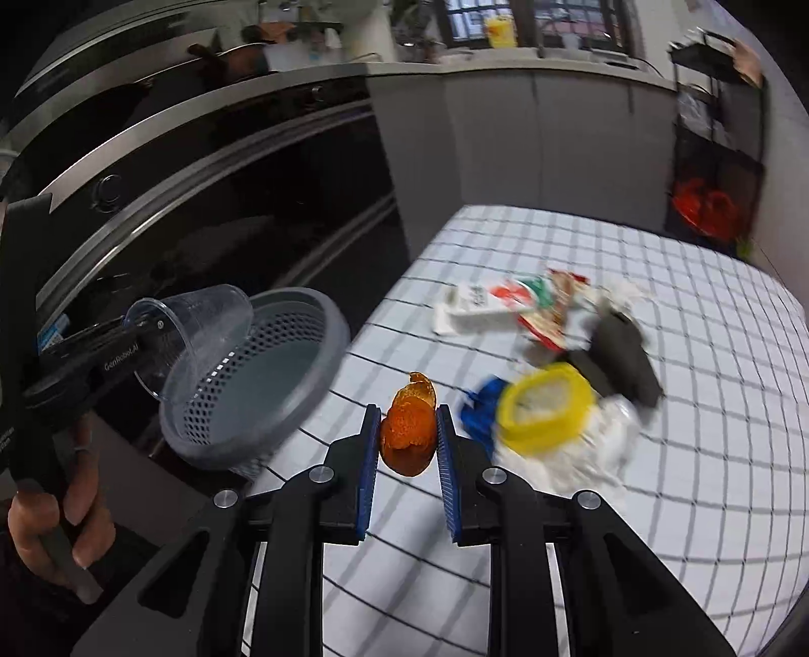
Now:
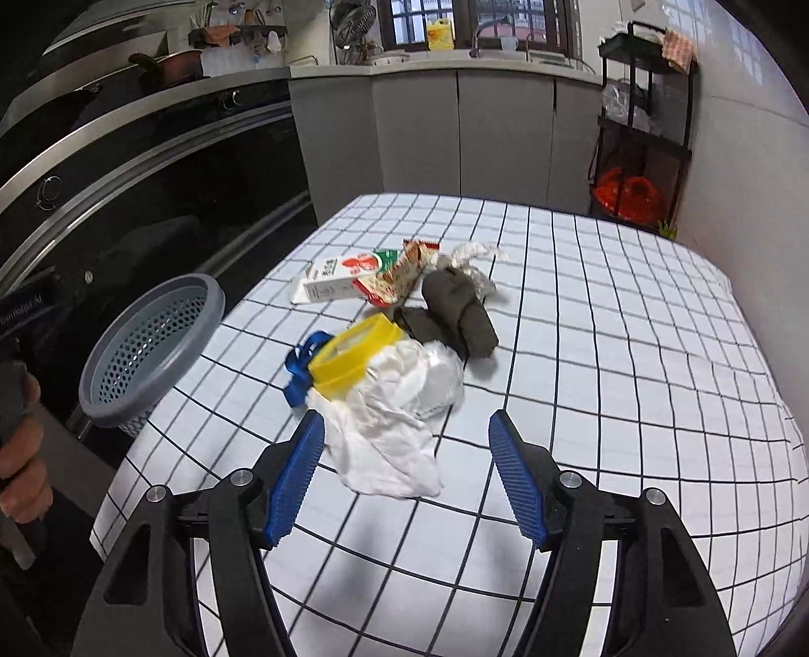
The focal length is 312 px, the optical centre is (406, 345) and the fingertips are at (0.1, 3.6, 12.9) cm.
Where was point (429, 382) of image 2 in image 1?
[626, 442]
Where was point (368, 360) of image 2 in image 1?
[581, 425]
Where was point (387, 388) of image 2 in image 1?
[598, 453]
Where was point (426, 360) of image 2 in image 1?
[623, 419]
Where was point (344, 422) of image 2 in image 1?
[542, 480]
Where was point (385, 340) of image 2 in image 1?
[587, 399]
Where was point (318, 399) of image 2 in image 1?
[513, 457]
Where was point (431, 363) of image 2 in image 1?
[627, 423]
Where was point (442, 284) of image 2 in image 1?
[619, 335]
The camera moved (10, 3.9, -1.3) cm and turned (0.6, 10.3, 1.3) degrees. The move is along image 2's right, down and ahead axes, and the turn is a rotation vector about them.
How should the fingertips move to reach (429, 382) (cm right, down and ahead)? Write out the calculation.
In image 1: (626, 442)
Lens distortion: too large to triangulate
Depth ≈ 19.8 cm
Right of the camera = (x − centre x) × depth ÷ focal length = (429 − 406) × 19.8 ÷ 312 = 1.5 cm
Down from the camera = (y − centre y) × depth ÷ focal length = (382 − 345) × 19.8 ÷ 312 = 2.3 cm
From the fingertips = (right, down, depth) − fingertips = (1.5, 2.3, 19.8) − (0.1, 3.6, 12.9) = (1.4, -1.3, 6.9) cm
Between the fingers? no
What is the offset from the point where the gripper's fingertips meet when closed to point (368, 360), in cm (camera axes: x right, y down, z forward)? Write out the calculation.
In image 1: (581, 425)
Lens distortion: too large to triangulate
Depth ≈ 19.6 cm
Right of the camera = (x − centre x) × depth ÷ focal length = (368 − 406) × 19.6 ÷ 312 = -2.4 cm
Down from the camera = (y − centre y) × depth ÷ focal length = (360 − 345) × 19.6 ÷ 312 = 0.9 cm
From the fingertips = (right, down, depth) − fingertips = (-2.4, 0.9, 19.6) − (0.1, 3.6, 12.9) = (-2.5, -2.7, 6.7) cm
Between the fingers? no
